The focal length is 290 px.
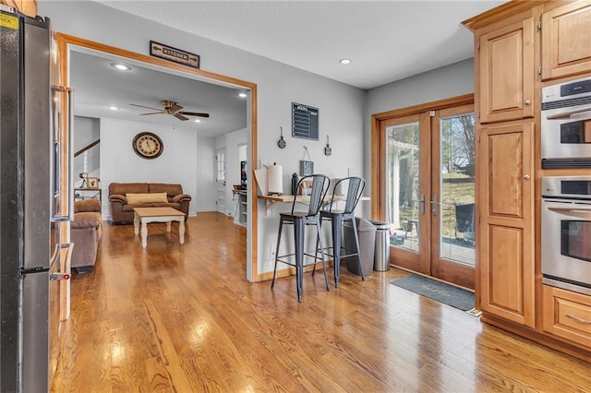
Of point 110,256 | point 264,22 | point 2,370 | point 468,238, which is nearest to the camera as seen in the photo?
point 2,370

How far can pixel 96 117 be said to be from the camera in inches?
288

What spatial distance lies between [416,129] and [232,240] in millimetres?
3588

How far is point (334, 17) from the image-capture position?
2.42 meters

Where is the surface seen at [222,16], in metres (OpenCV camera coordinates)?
(-0.61, -1.49, 2.39)

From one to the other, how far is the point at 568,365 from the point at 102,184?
28.9 feet

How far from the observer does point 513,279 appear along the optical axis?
6.98 feet

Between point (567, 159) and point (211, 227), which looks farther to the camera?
point (211, 227)

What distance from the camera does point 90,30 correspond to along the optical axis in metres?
2.23

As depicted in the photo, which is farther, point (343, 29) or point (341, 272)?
point (341, 272)

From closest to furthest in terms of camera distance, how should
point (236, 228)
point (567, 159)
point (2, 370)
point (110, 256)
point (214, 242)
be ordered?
point (2, 370) → point (567, 159) → point (110, 256) → point (214, 242) → point (236, 228)

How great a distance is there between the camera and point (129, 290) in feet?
9.66

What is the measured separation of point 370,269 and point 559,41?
2671 mm

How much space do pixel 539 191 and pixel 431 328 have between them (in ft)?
4.13

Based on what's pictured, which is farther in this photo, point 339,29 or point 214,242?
point 214,242

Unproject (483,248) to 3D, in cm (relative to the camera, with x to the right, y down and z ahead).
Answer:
(149, 41, 230)

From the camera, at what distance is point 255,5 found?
224 cm

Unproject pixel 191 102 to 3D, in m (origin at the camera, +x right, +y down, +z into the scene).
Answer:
(-2.01, -1.81, 5.61)

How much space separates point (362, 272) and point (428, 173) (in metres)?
1.44

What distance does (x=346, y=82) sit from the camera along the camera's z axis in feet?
12.9

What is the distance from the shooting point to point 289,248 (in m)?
3.50

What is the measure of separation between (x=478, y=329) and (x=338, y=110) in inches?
114

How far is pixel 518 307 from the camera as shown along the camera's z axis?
2096 mm
